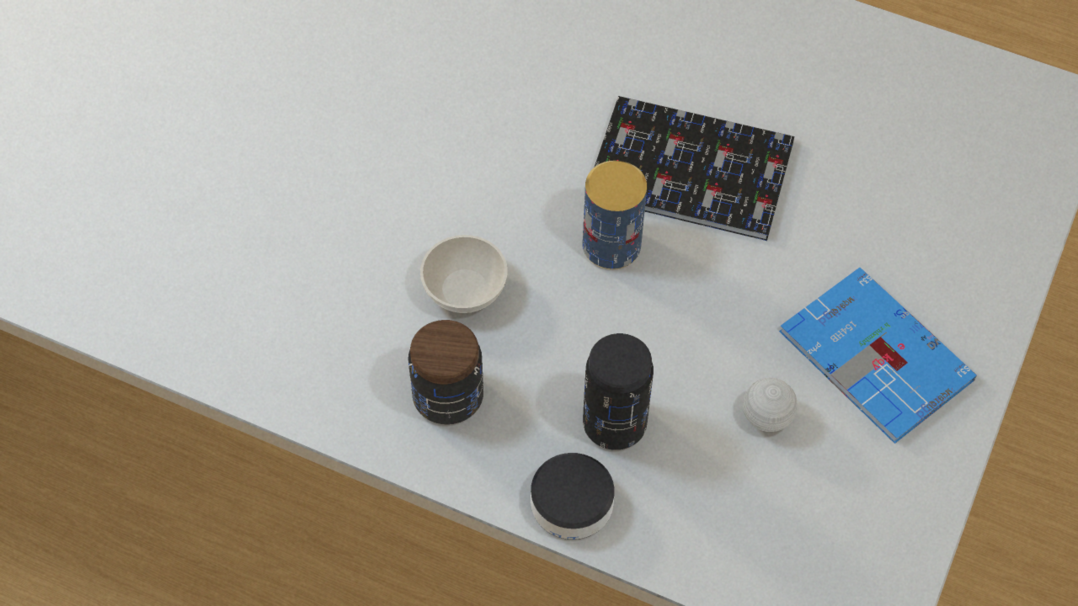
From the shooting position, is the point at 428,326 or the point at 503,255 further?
the point at 503,255

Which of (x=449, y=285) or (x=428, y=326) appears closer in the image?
(x=428, y=326)

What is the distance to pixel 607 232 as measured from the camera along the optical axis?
6.183ft

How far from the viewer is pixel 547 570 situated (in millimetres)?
2477

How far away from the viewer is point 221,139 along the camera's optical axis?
2.04 metres

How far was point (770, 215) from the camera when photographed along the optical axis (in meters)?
1.98

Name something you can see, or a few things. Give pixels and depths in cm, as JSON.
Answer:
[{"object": "jar", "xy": [617, 391], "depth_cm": 172.2}]

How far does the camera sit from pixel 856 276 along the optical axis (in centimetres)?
193.1

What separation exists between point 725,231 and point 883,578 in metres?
0.44

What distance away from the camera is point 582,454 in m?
1.79

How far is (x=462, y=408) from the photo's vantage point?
1.82 metres

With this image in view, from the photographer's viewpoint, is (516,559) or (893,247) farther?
(516,559)

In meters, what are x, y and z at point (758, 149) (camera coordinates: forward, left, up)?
(2.023, -0.254, 0.178)

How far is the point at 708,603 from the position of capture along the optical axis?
1.74 meters

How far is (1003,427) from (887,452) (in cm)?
84.0

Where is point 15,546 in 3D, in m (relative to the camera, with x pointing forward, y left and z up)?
(2.491, 0.747, -0.348)

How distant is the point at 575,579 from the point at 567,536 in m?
0.72

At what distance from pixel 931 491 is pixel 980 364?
16.8 centimetres
